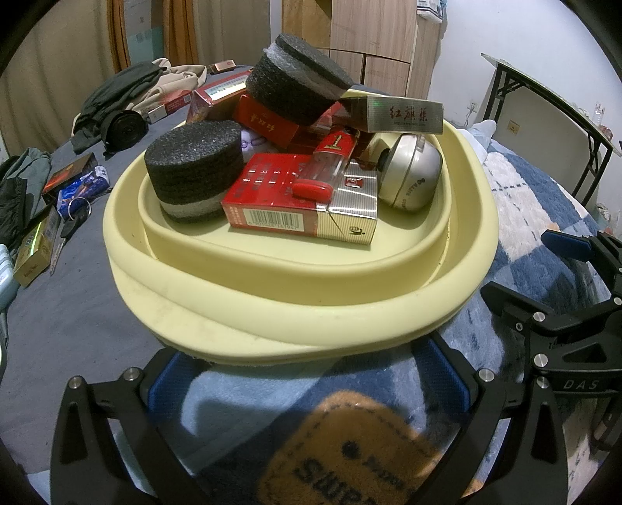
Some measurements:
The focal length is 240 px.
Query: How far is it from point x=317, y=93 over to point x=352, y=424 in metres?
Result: 0.160 m.
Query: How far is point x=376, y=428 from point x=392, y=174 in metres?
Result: 0.118 m.
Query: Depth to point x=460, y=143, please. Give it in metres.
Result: 0.145 m.
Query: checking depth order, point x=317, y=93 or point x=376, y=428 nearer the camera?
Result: Point x=376, y=428.
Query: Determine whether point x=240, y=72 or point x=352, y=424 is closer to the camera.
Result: Point x=352, y=424.
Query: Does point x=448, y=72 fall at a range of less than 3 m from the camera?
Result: Yes.
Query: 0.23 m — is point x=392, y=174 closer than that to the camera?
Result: Yes.
